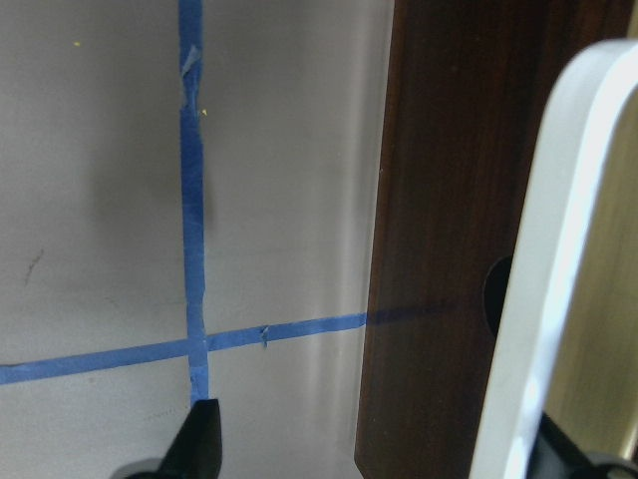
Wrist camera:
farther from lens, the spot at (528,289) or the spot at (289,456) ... spot at (289,456)
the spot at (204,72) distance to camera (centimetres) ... 21.1
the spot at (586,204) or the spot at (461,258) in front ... spot at (586,204)
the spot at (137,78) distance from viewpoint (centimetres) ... 20.1
